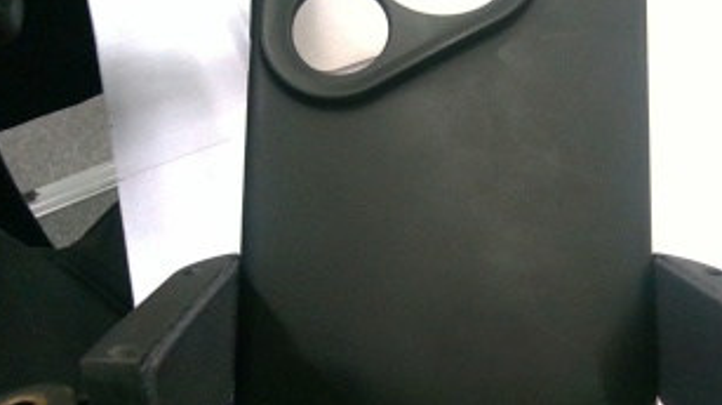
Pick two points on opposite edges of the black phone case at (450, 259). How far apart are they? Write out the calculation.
Real size ≈ 6.4 cm
Endpoints: (243, 259), (647, 259)
Size in the image = 647 - 243 = 404 px
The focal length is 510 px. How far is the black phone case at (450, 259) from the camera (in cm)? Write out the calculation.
Depth = focal length * real size / size in the image = 510 * 6.4 / 404 = 8.1 cm
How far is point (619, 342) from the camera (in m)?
0.079
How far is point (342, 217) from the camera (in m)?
0.079
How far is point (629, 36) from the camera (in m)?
0.084
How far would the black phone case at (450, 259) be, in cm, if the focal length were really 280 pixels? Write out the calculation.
Depth = focal length * real size / size in the image = 280 * 6.4 / 404 = 4.4 cm
